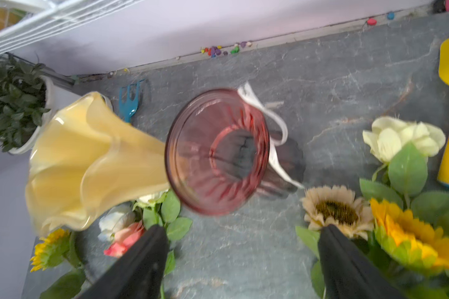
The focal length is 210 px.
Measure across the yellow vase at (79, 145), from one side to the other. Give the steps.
Actual size ≈ 13.0 cm
Edges: (62, 109), (110, 208)
Apparent size = √((110 − 62)² + (208 − 109)²) = 110 px
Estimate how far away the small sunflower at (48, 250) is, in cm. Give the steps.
Actual size ≈ 6.3 cm
Edges: (37, 244), (63, 258)
Apparent size = √((63 − 37)² + (258 − 244)²) = 30 px
Depth = focal length × actual size / apparent size = 210 × 6.3 / 30 = 44.1 cm
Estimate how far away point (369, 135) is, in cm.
30.0
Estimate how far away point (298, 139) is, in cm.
35.8
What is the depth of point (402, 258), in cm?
21.7
